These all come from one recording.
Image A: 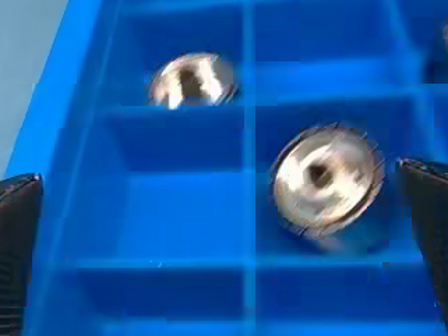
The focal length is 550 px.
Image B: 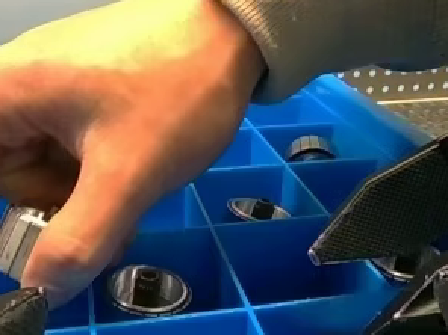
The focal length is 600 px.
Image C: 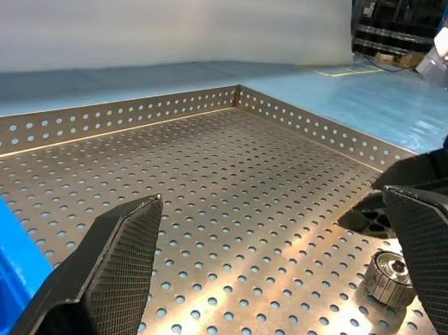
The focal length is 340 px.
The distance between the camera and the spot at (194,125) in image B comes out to nineteen centimetres.
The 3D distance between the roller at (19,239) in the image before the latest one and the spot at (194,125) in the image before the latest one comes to seven centimetres.
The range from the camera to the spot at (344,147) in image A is eighteen centimetres.
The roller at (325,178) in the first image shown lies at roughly seventeen centimetres from the camera.
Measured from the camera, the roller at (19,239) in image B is nineteen centimetres away.
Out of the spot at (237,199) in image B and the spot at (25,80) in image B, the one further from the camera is the spot at (237,199) in image B.
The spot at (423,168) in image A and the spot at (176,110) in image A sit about ten centimetres from each other.
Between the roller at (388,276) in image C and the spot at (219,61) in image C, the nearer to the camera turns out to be the roller at (388,276) in image C.
